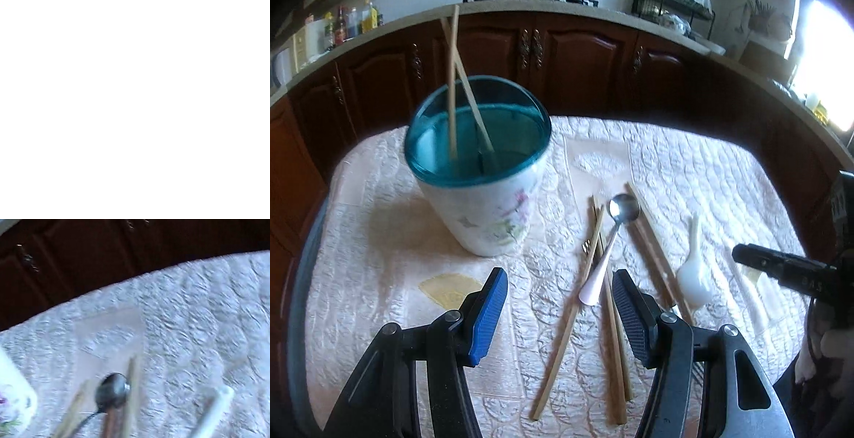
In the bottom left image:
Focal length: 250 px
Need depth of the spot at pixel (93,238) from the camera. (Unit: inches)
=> 33.2 inches, roughly.
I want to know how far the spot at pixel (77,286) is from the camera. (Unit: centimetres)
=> 97.3 centimetres or so.
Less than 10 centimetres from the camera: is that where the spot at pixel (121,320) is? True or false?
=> false
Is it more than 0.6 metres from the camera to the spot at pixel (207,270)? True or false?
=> false
